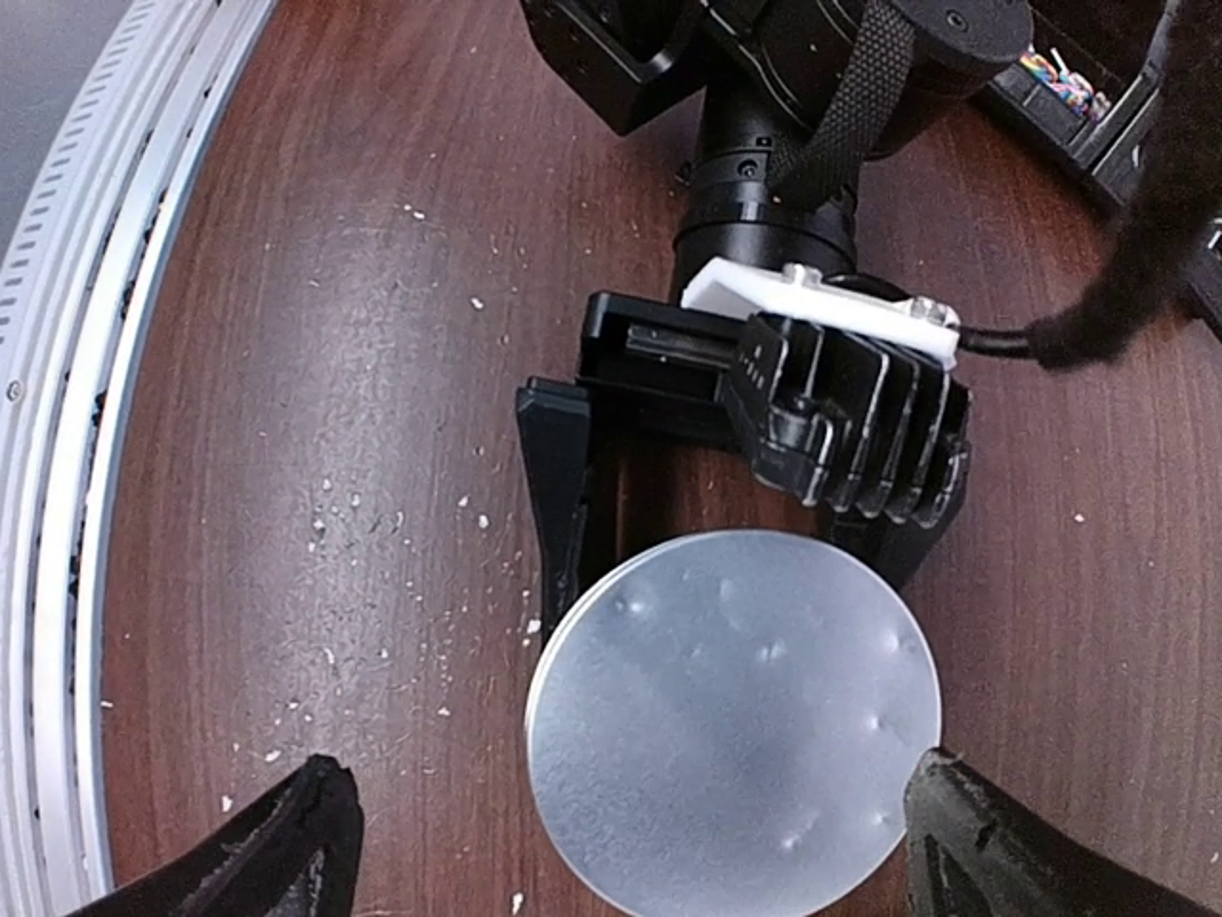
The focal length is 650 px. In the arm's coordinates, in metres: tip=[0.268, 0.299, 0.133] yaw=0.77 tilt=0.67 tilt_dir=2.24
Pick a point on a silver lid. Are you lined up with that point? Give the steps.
Silver lid: at (736, 705)
Where the gripper would land if lowered vertically: (622, 773)
Offset right in the picture ≈ 0.022 m
Offset up in the picture ≈ 0.012 m
Picture right, in the arm's axes = (cos(yaw), sin(yaw)) = (cos(0.77), sin(0.77)) = (0.718, 0.696)
Picture up, in the arm's axes = (-sin(yaw), cos(yaw)) = (-0.696, 0.718)
Move = offset right × picture right + offset up × picture up = 0.022 × (0.718, 0.696) + 0.012 × (-0.696, 0.718) = (0.007, 0.024) m
Goal = tip + move = (0.268, 0.299) + (0.007, 0.024) = (0.275, 0.323) m
Length of the move = √(0.007² + 0.024²) = 0.025 m
Lined up (within 0.02 m)? 0.025 ≥ 0.02, so no
